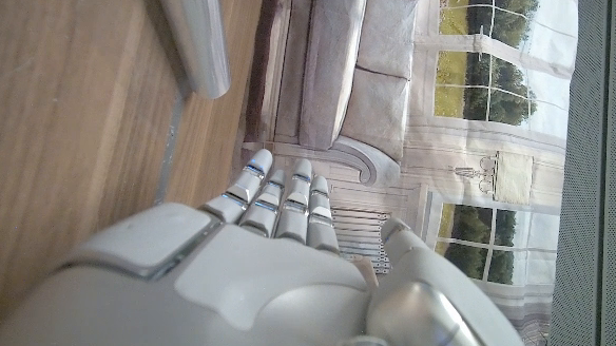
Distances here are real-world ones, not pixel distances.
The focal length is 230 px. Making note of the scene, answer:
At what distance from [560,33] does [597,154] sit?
2.696ft

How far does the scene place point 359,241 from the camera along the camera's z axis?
0.529 meters

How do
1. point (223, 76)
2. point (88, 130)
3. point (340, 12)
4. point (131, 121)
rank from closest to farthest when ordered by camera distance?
point (88, 130), point (131, 121), point (223, 76), point (340, 12)

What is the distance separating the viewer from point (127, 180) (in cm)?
18.9

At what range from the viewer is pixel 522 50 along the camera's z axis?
1.948ft

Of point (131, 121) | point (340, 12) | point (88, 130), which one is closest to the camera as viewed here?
point (88, 130)

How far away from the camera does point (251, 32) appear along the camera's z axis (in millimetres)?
504

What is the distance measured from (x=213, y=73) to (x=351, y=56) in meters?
0.401

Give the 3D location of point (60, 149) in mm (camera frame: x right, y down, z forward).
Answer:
(-132, -11, 134)

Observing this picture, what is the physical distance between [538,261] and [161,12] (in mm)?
867

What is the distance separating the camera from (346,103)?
55.1cm

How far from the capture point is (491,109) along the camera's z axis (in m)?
0.551

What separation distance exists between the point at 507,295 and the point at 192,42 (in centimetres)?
76.4

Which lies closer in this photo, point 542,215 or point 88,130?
point 88,130

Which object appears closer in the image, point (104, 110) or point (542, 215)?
point (104, 110)

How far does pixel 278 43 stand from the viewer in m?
0.540

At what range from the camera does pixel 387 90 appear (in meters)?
0.574

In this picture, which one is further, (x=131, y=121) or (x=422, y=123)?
(x=422, y=123)

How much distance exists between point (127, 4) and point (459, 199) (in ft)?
2.082

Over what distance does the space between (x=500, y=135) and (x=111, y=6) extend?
705 mm

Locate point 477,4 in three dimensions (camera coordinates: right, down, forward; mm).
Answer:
(424, -387, 584)

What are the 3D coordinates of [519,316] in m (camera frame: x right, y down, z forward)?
(0.521, 0.328, 0.531)

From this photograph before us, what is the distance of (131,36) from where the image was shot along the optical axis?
17.4 cm
